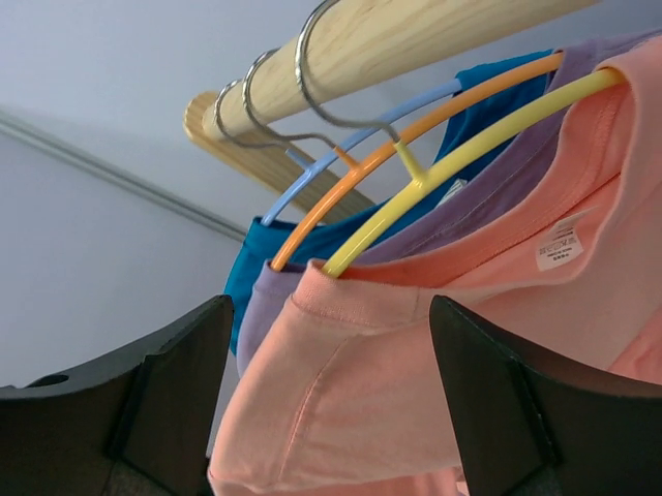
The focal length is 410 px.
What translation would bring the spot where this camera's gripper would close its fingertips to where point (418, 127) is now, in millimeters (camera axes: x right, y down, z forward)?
(47, -87, 69)

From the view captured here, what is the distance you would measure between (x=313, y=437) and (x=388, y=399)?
0.049 meters

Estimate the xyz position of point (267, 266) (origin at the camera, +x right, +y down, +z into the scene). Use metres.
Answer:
(-0.047, 0.010, 0.283)

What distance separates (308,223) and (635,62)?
0.186 m

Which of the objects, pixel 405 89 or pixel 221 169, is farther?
pixel 221 169

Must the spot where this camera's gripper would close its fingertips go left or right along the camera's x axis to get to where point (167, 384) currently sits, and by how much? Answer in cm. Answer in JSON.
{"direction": "left", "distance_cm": 3.6}

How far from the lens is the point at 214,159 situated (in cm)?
77.0

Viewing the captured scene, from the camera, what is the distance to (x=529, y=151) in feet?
0.822

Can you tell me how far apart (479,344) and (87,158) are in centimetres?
96.8

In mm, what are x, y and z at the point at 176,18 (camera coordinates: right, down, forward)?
(-193, -286, 488)

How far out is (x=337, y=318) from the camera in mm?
199

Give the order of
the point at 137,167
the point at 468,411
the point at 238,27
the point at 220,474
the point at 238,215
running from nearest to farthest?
the point at 468,411 < the point at 220,474 < the point at 238,27 < the point at 137,167 < the point at 238,215

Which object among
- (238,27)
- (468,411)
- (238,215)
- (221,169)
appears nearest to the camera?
(468,411)

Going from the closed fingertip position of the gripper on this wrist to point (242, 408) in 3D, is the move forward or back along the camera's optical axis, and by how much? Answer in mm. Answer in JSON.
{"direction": "forward", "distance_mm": 71}

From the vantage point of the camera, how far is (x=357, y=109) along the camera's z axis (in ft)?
1.849

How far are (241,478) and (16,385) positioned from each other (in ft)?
2.388

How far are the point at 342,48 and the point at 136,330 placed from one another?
885 millimetres

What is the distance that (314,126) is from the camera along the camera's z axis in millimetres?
615

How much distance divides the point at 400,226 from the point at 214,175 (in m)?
0.590

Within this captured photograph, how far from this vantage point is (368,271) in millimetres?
211

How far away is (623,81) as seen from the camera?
0.185 meters

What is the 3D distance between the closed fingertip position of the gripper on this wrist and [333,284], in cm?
4.4

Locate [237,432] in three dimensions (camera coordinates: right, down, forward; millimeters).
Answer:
(-55, 101, 225)

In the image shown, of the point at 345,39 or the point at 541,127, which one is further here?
the point at 541,127

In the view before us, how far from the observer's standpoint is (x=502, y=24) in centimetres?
9.1

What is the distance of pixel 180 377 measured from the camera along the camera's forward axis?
99 mm

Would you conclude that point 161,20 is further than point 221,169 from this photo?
No
